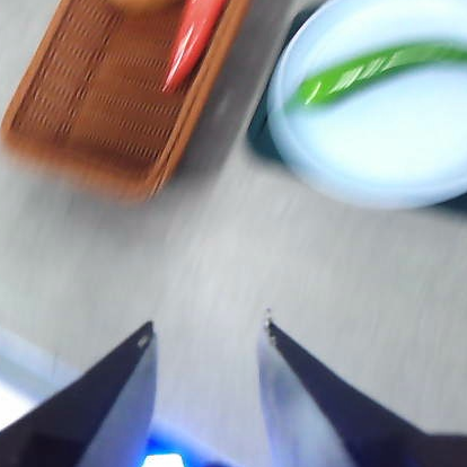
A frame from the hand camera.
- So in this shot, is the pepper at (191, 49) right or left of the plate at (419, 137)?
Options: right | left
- left
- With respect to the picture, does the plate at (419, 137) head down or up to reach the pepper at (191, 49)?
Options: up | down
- up
